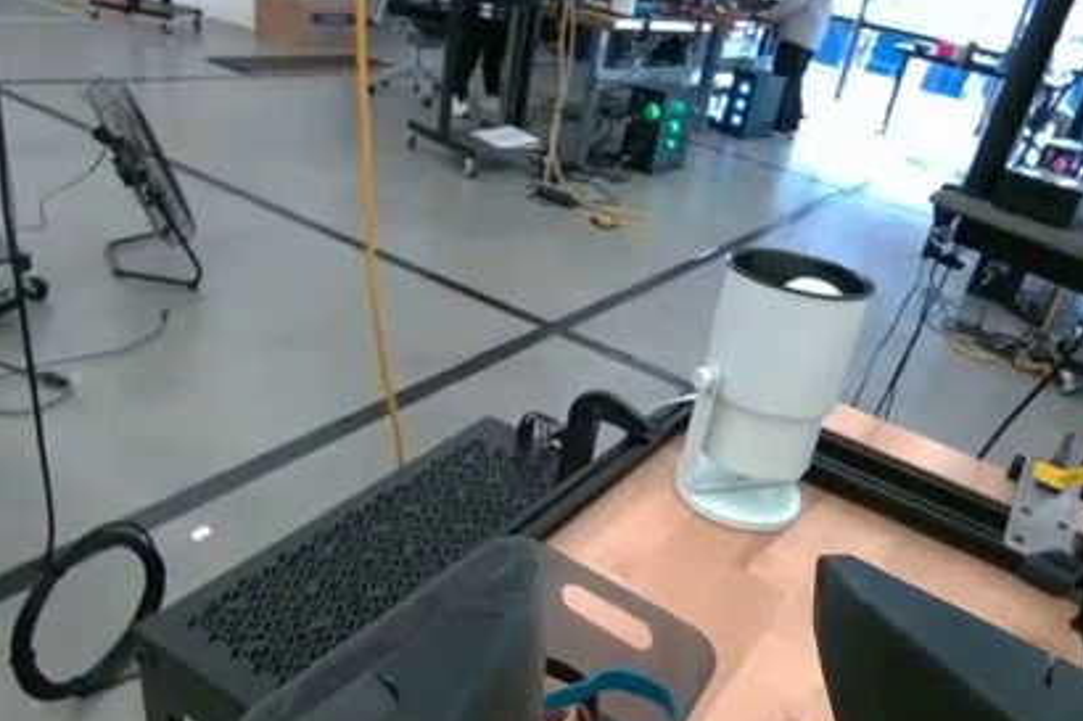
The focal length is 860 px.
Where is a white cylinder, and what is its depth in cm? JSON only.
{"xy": [791, 302], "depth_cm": 56.7}
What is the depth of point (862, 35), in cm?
507.5
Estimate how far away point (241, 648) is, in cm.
81.6
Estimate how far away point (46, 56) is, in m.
4.86
